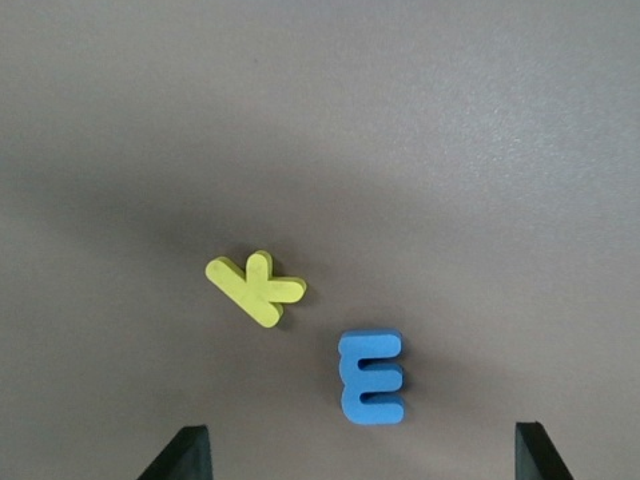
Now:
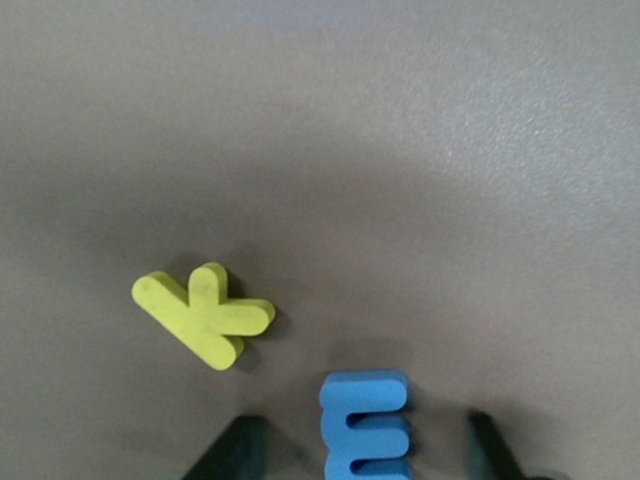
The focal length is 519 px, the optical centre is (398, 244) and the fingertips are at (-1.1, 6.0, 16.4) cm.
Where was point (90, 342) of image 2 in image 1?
[171, 308]
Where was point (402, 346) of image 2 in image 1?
[400, 312]
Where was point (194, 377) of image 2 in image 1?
[246, 333]
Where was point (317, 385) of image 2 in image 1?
[336, 339]
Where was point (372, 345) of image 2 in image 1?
[378, 310]
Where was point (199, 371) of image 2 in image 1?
[250, 328]
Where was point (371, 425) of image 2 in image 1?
[376, 368]
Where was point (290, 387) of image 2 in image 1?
[317, 339]
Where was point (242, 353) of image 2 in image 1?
[283, 315]
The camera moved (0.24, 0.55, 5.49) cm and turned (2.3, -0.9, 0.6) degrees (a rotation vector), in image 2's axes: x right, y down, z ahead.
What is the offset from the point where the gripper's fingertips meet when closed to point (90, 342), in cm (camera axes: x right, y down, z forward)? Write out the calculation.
In image 1: (171, 308)
Lens distortion: small
Without the rotation = (171, 308) rotated by (-2.3, 0.9, -0.6) degrees = (180, 331)
Disparity in x = 180 - 90 = 90 px
Pixels from centre = 180 - 398 = -218 px
Depth = (focal length * move right - pixels from centre * move ahead) / disparity = (519 * 0.24 - (-218) * 5.49) / 90 = (124.56 - (-1196.82)) / 90 = 1321.38 / 90 = 14.7 cm
Right of the camera = (x - centre x) * depth / focal length = (90 - 398) * 14.7 / 519 = -8.7 cm
Down from the camera = (y - centre y) * depth / focal length = (342 - 244) * 14.7 / 519 = 2.8 cm
Offset = (right, down, depth) - fingertips = (-8.7, 2.8, 14.7) - (-1.1, 6.0, 16.4) = (-7.6, -3.2, -1.7) cm
Would the fingertips close on that exact spot? no
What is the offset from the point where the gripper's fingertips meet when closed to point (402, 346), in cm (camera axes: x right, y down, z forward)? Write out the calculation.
In image 1: (400, 312)
Lens distortion: small, but the point shifts too little to triangulate reliably
Depth ~ 14.4 cm
Right of the camera = (x - centre x) * depth / focal length = (402 - 398) * 14.4 / 519 = 0.1 cm
Down from the camera = (y - centre y) * depth / focal length = (346 - 244) * 14.4 / 519 = 2.8 cm
Offset = (right, down, depth) - fingertips = (0.1, 2.8, 14.4) - (-1.1, 6.0, 16.4) = (1.2, -3.2, -2.0) cm
Would the fingertips close on that exact spot? no
